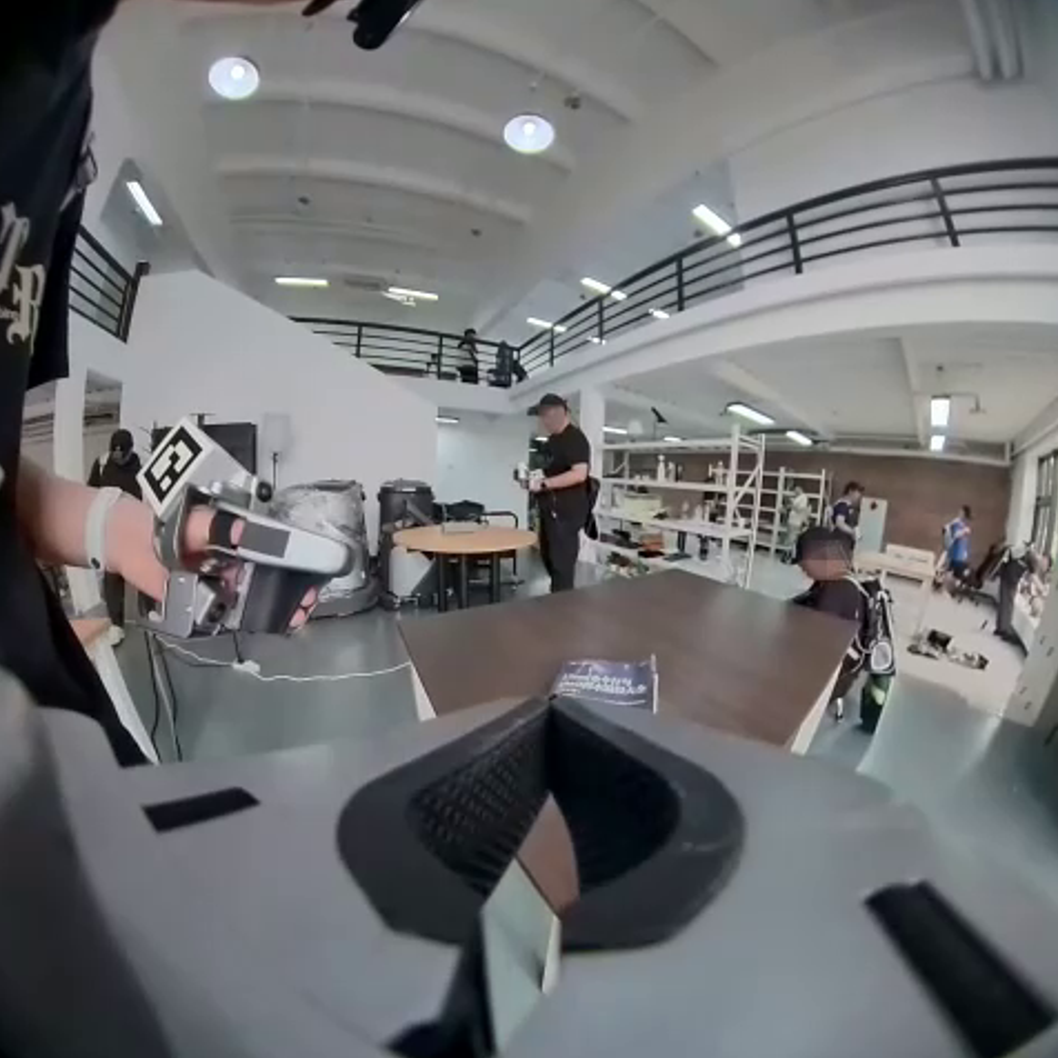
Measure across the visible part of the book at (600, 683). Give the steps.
Physical span ≈ 18.3 cm
Endpoints: (554, 683), (659, 683)
Span in pixels = 659 - 554 = 105 px
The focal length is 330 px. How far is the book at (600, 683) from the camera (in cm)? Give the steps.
Distance = focal length * physical span / span in pixels = 330 * 18.3 / 105 = 57.5 cm
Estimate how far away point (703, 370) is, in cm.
314.8
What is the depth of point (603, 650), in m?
0.764
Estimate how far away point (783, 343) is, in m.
2.098
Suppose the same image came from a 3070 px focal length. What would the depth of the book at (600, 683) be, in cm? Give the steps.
Distance = focal length * physical span / span in pixels = 3070 * 18.3 / 105 = 535.1 cm
